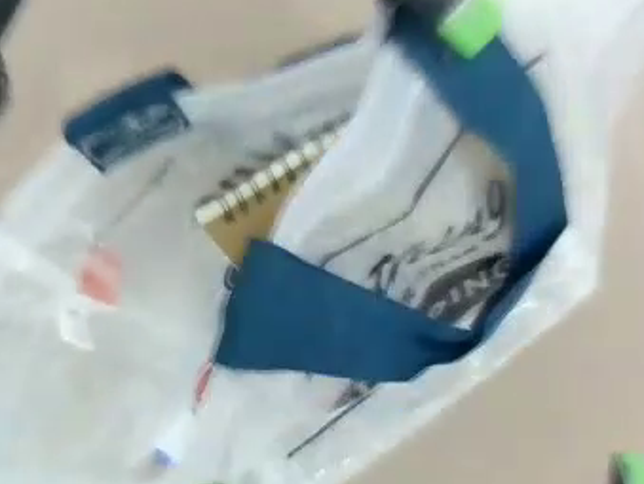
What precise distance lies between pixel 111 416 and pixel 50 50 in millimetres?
269

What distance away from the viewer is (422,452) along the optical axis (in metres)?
0.429

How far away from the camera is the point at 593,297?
45.7cm

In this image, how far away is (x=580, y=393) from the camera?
1.451ft

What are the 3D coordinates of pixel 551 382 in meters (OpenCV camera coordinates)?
(0.156, 0.091, 0.443)

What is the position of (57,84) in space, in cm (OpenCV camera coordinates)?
(-18.6, -11.7, 46.4)

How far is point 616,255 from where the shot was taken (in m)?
0.464

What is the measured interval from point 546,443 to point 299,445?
6.59 inches

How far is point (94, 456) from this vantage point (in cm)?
38.9

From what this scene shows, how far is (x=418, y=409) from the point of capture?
0.419 metres

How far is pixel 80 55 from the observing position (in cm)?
47.0

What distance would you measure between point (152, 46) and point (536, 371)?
0.349m

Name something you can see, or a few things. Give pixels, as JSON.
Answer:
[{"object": "bag", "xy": [268, 298]}]

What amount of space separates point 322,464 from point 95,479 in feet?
0.462

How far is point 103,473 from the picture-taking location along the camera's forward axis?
0.391 m
